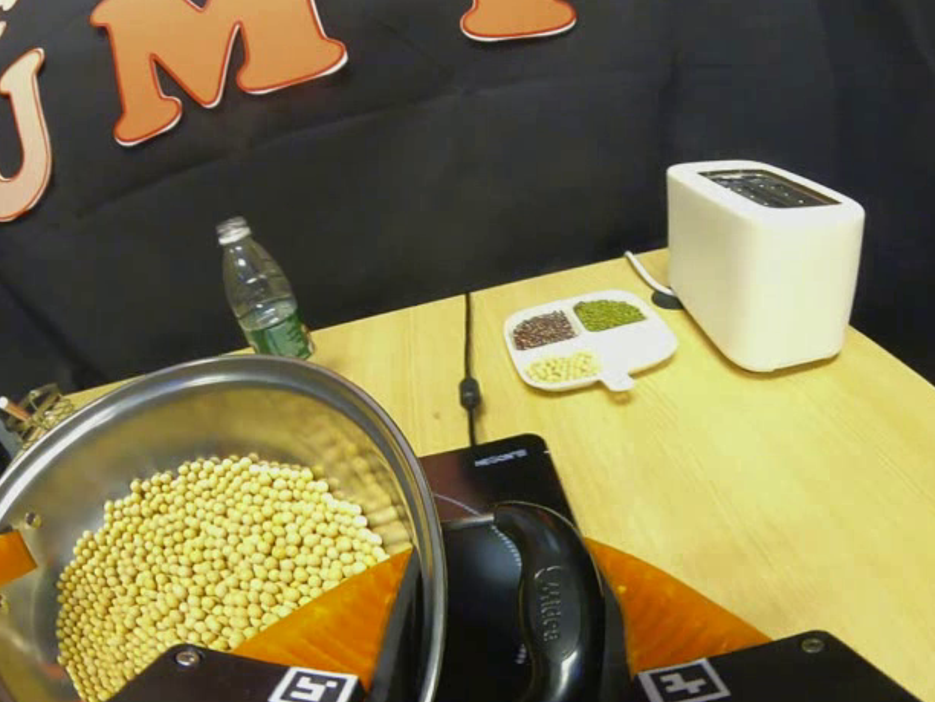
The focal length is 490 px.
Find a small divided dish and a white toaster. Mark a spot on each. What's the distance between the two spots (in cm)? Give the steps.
Small divided dish: pixel (633, 346), depth ≈ 44.6 cm
White toaster: pixel (763, 227), depth ≈ 30.5 cm
Gap in the image plane ≈ 11.8 cm
Depth gap = 44.6 − 30.5 = 14.1 cm
Total distance = √(gap in the image plane² + depth gap²) = √(11.8² + 14.1²) = 18.4 cm
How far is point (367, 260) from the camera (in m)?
0.685
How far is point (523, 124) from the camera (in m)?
0.612
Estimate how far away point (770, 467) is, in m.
0.292
